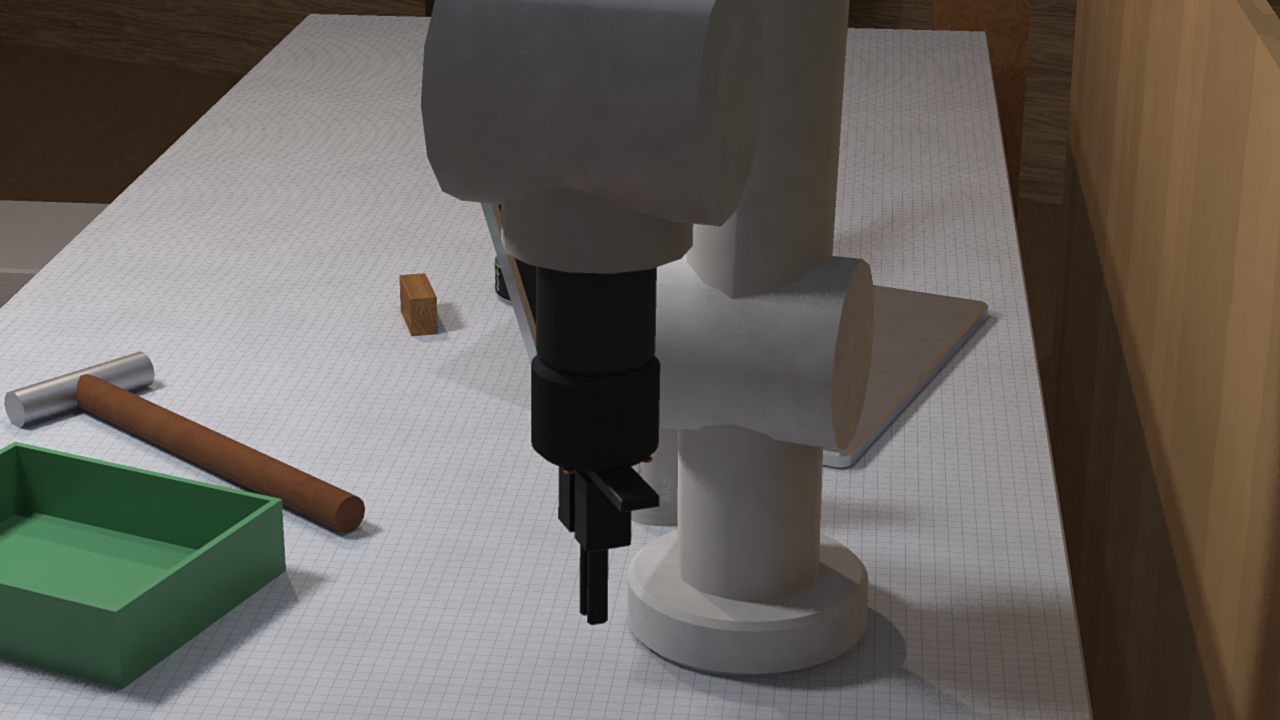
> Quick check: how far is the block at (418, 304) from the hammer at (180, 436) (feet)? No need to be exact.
1 foot
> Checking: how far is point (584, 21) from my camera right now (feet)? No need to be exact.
3 feet
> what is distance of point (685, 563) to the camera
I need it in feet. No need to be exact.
4 feet
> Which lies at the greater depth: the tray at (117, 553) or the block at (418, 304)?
the block
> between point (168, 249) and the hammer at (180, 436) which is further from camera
point (168, 249)
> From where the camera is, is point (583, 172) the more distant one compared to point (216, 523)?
no
